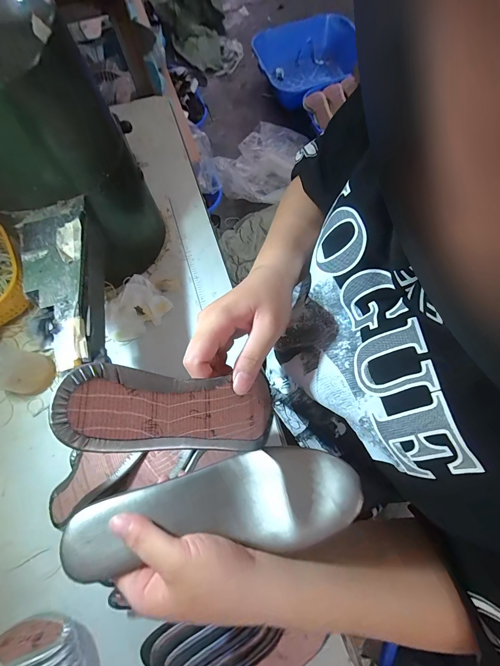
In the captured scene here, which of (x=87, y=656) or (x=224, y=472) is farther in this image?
(x=87, y=656)

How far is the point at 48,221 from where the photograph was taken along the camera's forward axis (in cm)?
37.1

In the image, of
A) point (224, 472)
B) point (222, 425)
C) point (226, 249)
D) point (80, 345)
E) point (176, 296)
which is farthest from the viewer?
point (226, 249)

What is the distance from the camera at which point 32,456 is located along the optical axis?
0.45 metres

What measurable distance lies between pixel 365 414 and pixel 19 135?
0.42 meters

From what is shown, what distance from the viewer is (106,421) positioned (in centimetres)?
18.2

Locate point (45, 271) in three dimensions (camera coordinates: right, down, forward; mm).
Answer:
(-232, -70, 345)

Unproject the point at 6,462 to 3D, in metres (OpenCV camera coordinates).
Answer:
(-0.359, 0.191, 0.447)

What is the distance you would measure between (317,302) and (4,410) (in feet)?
1.67

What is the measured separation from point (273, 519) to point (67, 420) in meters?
0.17

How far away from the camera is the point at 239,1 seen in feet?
5.64

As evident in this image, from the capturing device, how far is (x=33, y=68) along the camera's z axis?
28.2 centimetres

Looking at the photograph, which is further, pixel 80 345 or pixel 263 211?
pixel 263 211

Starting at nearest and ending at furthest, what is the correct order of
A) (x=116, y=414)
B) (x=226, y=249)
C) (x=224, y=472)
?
(x=116, y=414), (x=224, y=472), (x=226, y=249)

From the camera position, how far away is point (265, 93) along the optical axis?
165.5cm

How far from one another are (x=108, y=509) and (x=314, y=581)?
172 mm

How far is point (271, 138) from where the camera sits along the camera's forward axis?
4.999 feet

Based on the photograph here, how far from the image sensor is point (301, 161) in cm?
37.5

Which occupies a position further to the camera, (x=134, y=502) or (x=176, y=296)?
(x=176, y=296)

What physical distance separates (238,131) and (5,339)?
1.55 m

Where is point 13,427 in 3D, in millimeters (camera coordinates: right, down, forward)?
(-362, 145, 465)

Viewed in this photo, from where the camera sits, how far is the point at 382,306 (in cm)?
25.1

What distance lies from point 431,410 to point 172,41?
7.278ft
